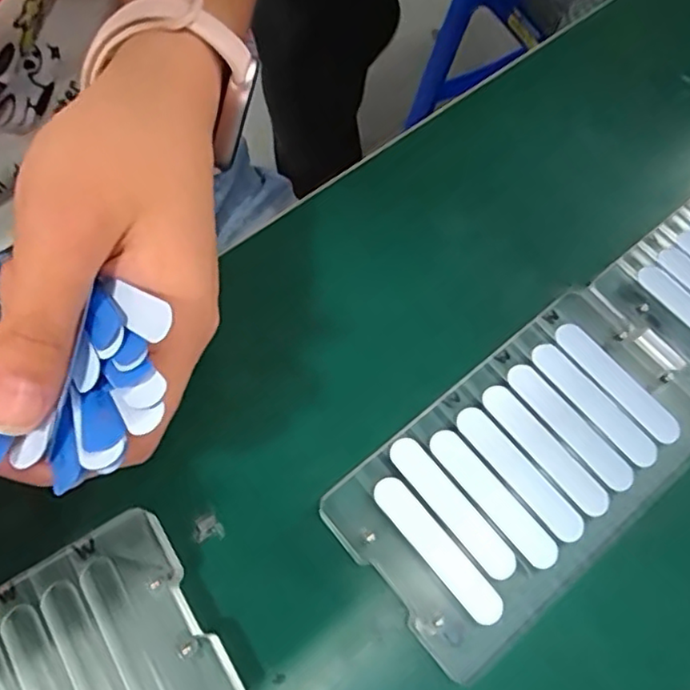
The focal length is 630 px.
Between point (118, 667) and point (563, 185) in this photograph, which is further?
point (563, 185)

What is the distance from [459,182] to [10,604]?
21.9 centimetres

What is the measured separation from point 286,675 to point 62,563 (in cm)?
7.3

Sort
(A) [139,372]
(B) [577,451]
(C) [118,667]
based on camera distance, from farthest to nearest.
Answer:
1. (B) [577,451]
2. (C) [118,667]
3. (A) [139,372]

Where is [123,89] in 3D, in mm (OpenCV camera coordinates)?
(-63, -73, 181)

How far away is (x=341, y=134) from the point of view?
855 millimetres

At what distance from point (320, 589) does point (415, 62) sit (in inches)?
36.15

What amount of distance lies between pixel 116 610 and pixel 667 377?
189mm

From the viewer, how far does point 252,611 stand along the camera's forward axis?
191 millimetres

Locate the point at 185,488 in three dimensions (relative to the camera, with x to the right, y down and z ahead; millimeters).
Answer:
(-52, 47, 205)

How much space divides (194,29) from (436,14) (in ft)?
2.664

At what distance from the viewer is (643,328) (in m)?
0.219

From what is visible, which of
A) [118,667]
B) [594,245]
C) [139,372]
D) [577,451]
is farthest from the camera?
[594,245]

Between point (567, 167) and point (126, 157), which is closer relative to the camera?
point (126, 157)

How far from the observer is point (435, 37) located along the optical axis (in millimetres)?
913

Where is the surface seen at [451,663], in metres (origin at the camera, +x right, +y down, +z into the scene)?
(0.030, 0.091, 0.180)

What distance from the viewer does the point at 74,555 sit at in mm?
185

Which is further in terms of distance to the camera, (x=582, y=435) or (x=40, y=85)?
(x=40, y=85)

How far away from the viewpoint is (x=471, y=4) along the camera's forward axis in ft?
2.738

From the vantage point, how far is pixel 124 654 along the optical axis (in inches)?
6.95

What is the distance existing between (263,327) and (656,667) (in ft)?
0.533

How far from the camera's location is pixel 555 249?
0.247m

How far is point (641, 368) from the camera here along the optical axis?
215mm
